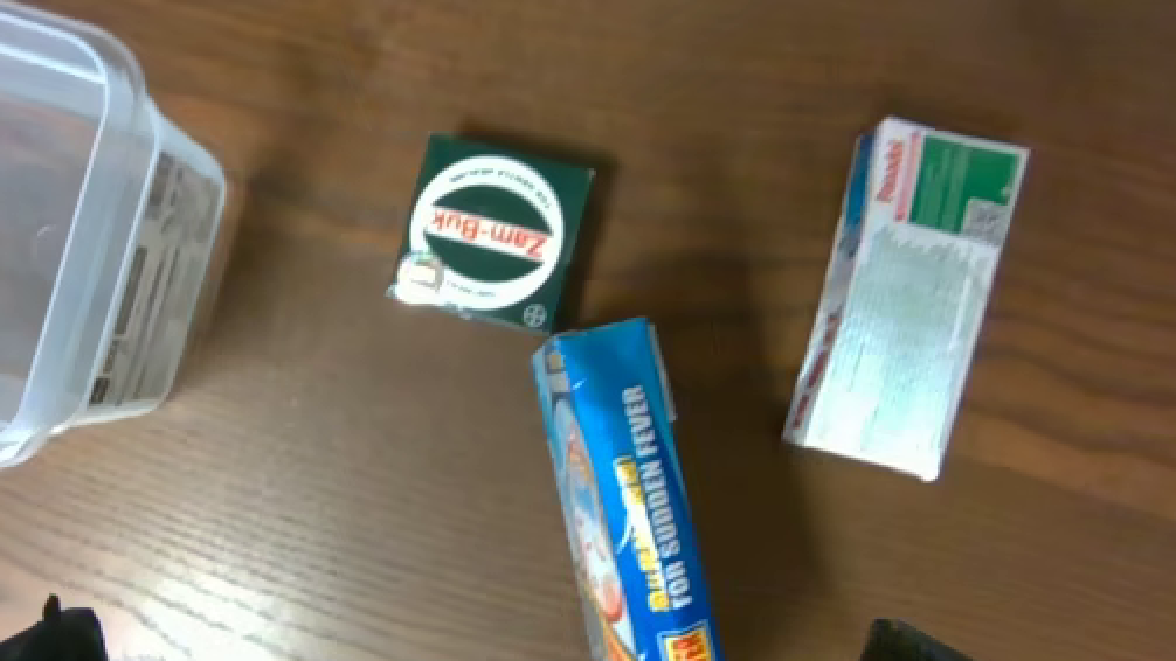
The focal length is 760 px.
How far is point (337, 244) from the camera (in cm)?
30.9
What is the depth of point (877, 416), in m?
0.264
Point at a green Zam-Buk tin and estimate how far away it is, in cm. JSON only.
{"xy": [492, 230], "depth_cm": 27.8}
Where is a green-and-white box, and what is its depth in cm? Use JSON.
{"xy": [905, 297], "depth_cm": 26.2}
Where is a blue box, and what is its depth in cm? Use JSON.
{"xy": [639, 564], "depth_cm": 20.0}
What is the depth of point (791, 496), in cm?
29.5
